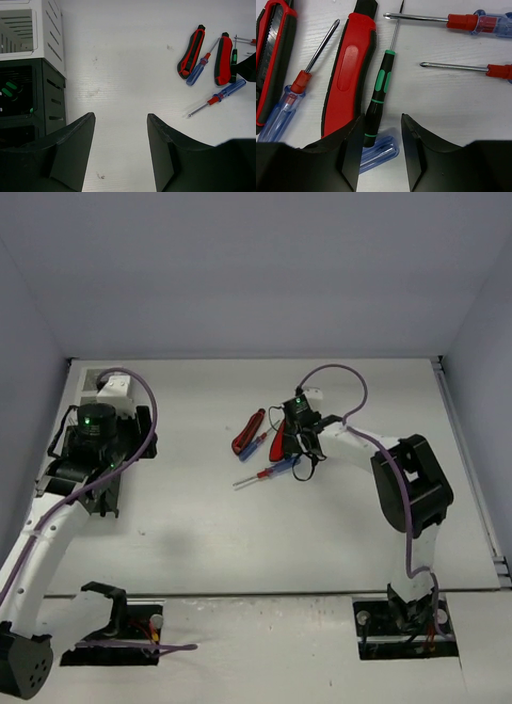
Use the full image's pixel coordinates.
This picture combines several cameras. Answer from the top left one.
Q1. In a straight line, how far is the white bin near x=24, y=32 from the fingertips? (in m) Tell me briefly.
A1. The white bin near x=24, y=32 is located 0.296 m from the end effector's fingertips.

